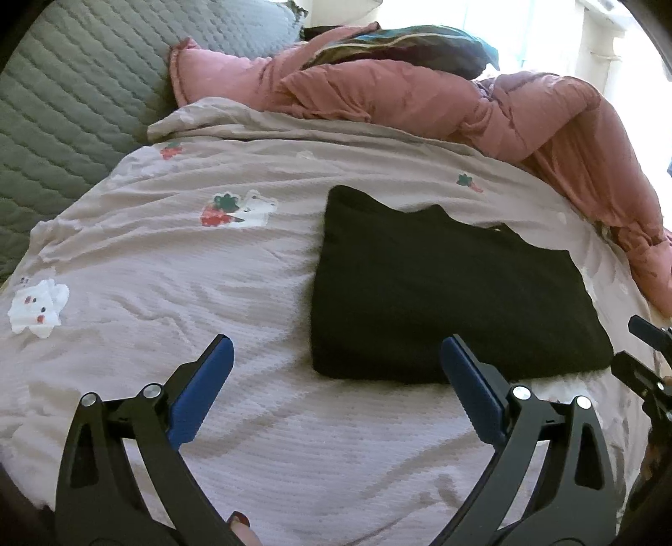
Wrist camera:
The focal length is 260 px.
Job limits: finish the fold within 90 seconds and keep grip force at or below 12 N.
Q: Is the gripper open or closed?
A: The gripper is open.
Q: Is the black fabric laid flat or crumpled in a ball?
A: The black fabric is laid out flat on the bed.
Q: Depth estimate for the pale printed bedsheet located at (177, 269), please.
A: 22.5 cm
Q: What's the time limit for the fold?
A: 90 seconds
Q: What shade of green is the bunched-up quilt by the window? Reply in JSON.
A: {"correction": "The bunched-up quilt by the window is pink, not green.", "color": "pink"}
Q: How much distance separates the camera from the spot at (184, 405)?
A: 6.3 cm
